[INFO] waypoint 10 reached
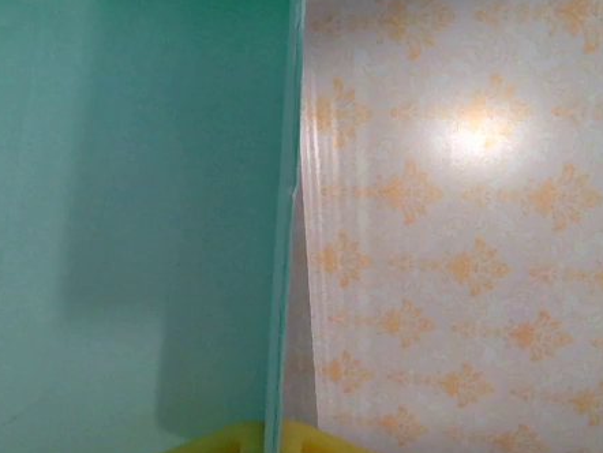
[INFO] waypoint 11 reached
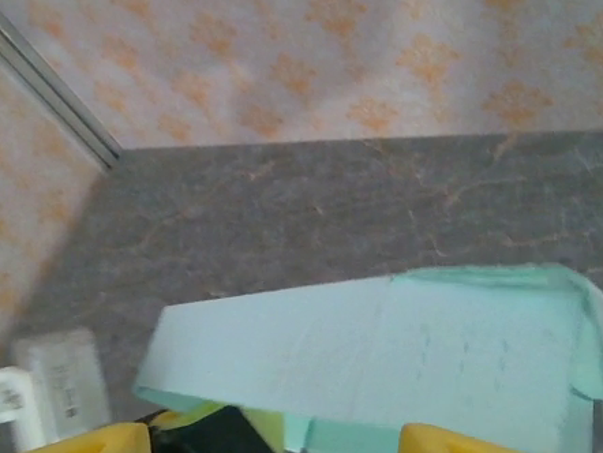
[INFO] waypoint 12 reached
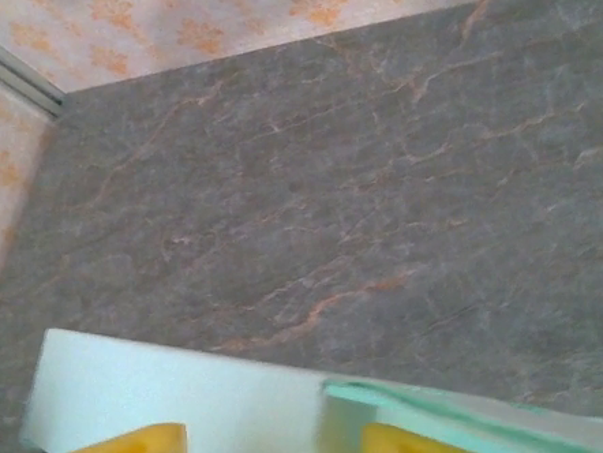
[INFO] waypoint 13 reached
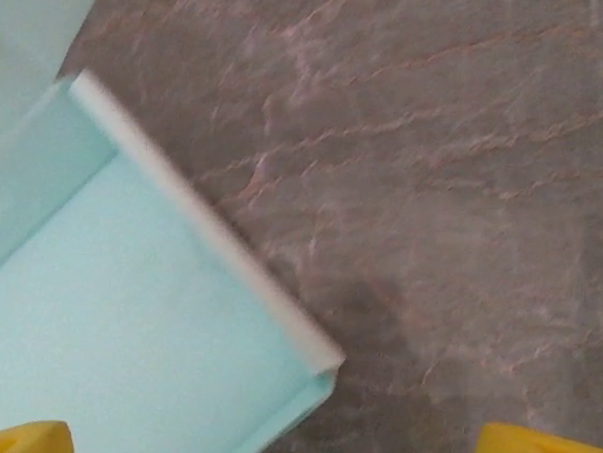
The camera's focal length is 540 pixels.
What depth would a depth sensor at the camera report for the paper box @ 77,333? 169 millimeters or so.
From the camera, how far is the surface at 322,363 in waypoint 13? 158 millimeters, roughly.
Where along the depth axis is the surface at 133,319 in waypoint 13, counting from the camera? Depth: 168 millimeters.
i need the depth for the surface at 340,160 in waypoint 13 171 millimeters from the camera.
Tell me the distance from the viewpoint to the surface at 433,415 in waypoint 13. 156 millimeters or so.
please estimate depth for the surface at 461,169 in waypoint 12 Maybe 406 millimeters.
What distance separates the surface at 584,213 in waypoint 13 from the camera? 161 millimeters from the camera.
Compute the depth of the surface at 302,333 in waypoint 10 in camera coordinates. Roughly 543 millimeters.
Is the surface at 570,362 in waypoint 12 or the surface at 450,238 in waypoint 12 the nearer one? The surface at 570,362 in waypoint 12 is the nearer one.
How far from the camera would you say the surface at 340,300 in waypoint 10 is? It's about 548 millimeters away.
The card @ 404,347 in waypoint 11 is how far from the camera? Somewhere near 135 millimeters.
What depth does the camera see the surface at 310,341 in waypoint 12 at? Maybe 409 millimeters.
